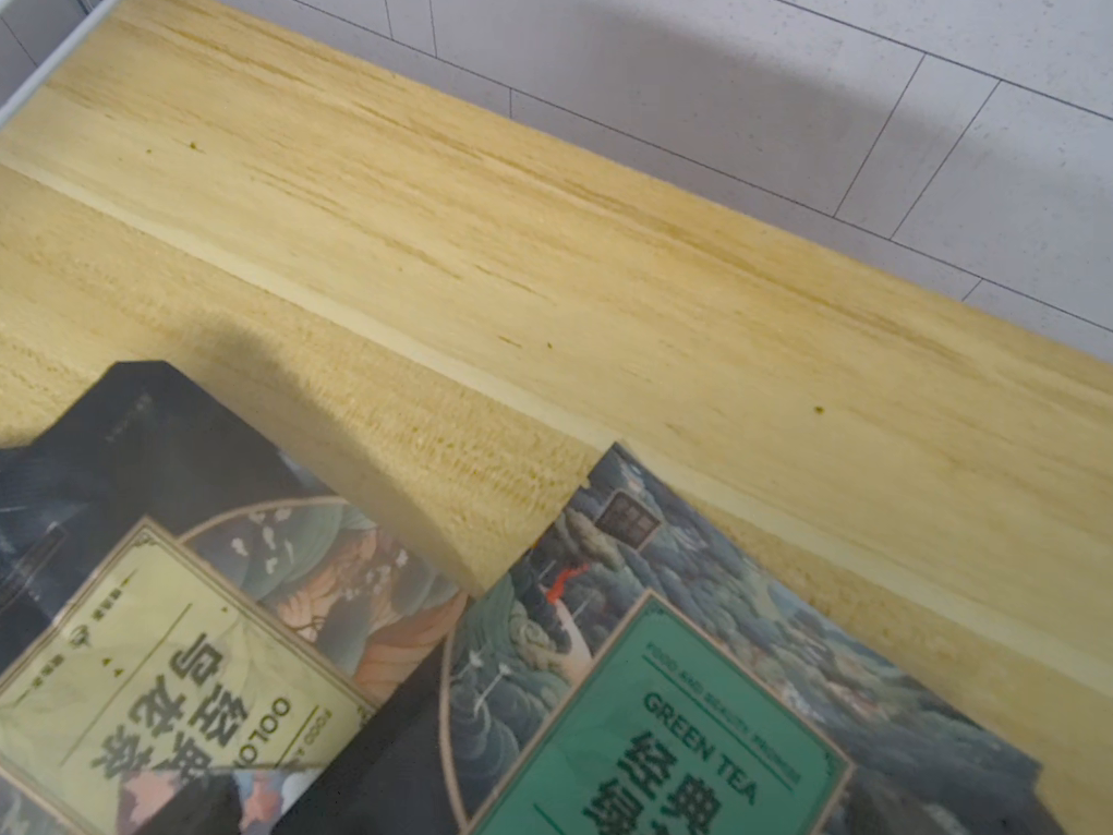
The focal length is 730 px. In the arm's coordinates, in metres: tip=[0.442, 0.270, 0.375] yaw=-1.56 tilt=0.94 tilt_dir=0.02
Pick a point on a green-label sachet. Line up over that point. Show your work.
Green-label sachet: at (643, 787)
Spot straight below the gripper: (542, 812)
Error right in the picture ≈ 0.015 m
Error up in the picture ≈ 0.003 m
Picture right, in the arm's axes = (cos(yaw), sin(yaw)) = (cos(-1.56), sin(-1.56)) = (0.011, -1.000)
Picture up, in the arm's axes = (-sin(yaw), cos(yaw)) = (1.000, 0.011)
Move = error right * picture right + error up * picture up = 0.015 * (0.011, -1.000) + 0.003 * (1.000, 0.011) = (0.003, -0.015) m
New position = tip + move = (0.442, 0.270) + (0.003, -0.015) = (0.445, 0.255) m
Distance to move = sqrt(0.003^2 + (-0.015)^2) = 0.015 m
Lined up before the move (within 0.02 m)? 0.015 < 0.02, so yes
